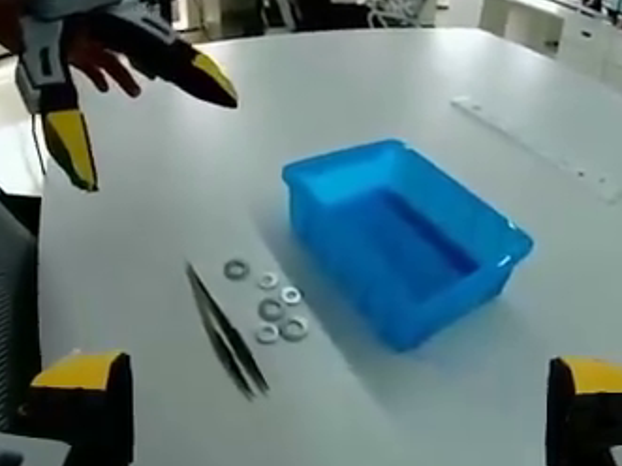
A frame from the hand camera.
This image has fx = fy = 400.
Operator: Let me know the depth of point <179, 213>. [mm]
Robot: Somewhere near 342 millimetres.
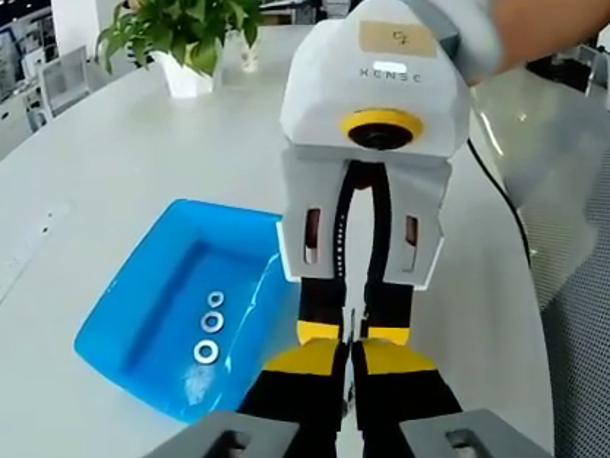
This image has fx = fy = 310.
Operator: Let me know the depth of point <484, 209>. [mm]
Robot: Somewhere near 304 millimetres.
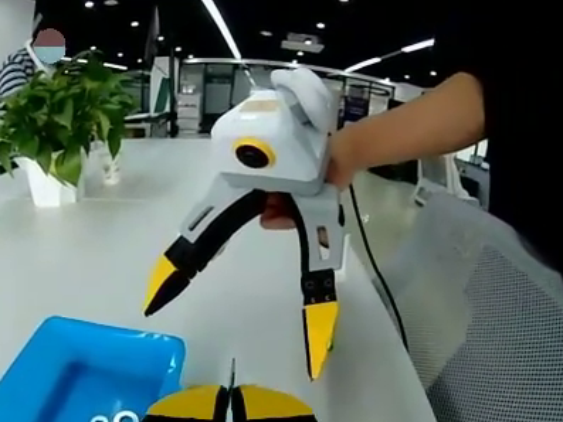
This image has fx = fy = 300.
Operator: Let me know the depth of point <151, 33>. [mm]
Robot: Somewhere near 1465 millimetres.
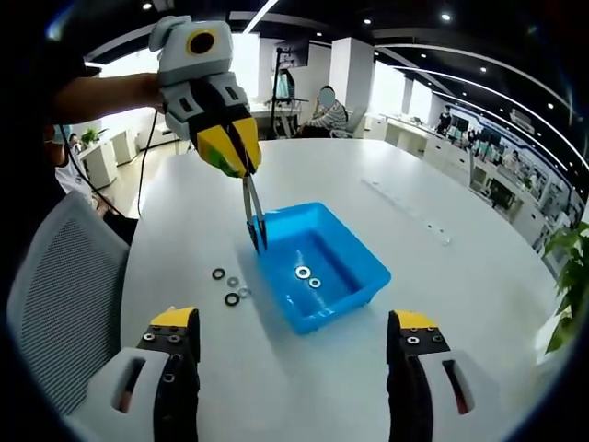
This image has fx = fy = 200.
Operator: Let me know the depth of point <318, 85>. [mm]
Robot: Somewhere near 3441 millimetres.
